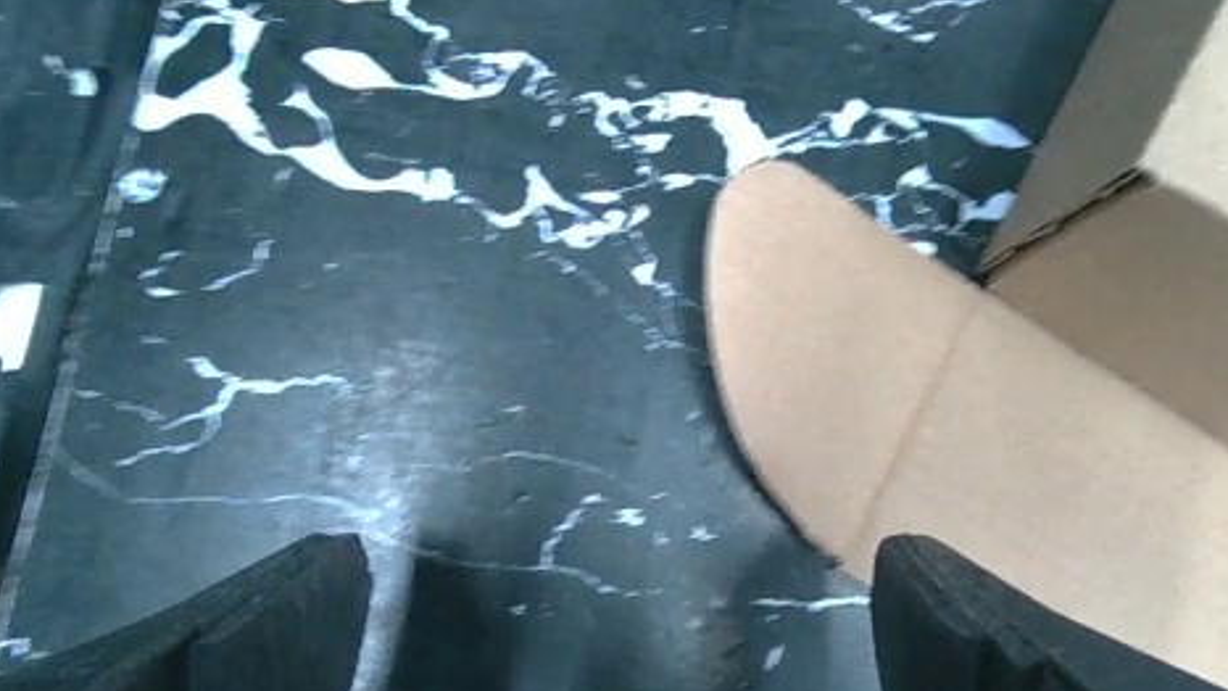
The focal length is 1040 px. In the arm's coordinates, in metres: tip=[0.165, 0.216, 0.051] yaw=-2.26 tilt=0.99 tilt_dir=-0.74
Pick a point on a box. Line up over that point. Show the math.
Box: pixel (1210, 420)
Going straight down, the gripper lands at: (600, 558)
Gap right in the image ≈ 0.110 m
Gap up in the image ≈ 0.025 m
Image right, in the arm's axes = (cos(yaw), sin(yaw)) = (cos(-2.26), sin(-2.26)) = (-0.636, -0.772)
Image up, in the arm's axes = (-sin(yaw), cos(yaw)) = (0.772, -0.636)
Move = gap right * image right + gap up * image up = 0.110 * (-0.636, -0.772) + 0.025 * (0.772, -0.636) = (-0.051, -0.101) m
Target = tip + move = (0.165, 0.216) + (-0.051, -0.101) = (0.114, 0.115) m
Length of the move = sqrt((-0.051)^2 + (-0.101)^2) = 0.113 m
Lined up before moving (within 0.02 m)? 0.113 >= 0.02, so no
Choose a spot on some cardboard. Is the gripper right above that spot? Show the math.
Cardboard: pixel (902, 404)
Going straight down, the gripper lands at: (600, 558)
Gap right in the image ≈ 0.055 m
Gap up in the image ≈ 0.028 m
Image right, in the arm's axes = (cos(yaw), sin(yaw)) = (cos(-2.26), sin(-2.26)) = (-0.636, -0.772)
Image up, in the arm's axes = (-sin(yaw), cos(yaw)) = (0.772, -0.636)
Move = gap right * image right + gap up * image up = 0.055 * (-0.636, -0.772) + 0.028 * (0.772, -0.636) = (-0.013, -0.060) m
Target = tip + move = (0.165, 0.216) + (-0.013, -0.060) = (0.152, 0.156) m
Length of the move = sqrt((-0.013)^2 + (-0.060)^2) = 0.061 m
Lined up (within 0.02 m)? 0.061 >= 0.02, so no
